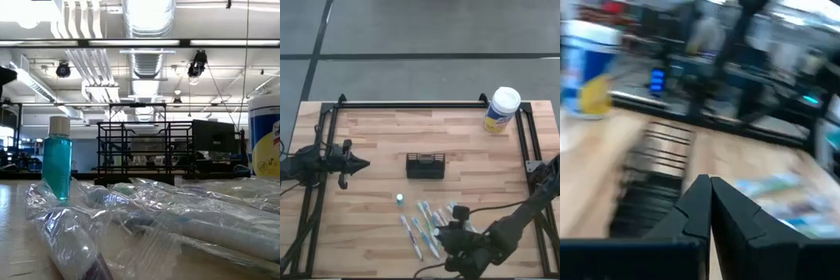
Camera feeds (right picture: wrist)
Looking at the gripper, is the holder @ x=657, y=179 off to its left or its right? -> left
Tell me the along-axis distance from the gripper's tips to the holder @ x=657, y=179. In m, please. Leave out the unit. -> 0.292
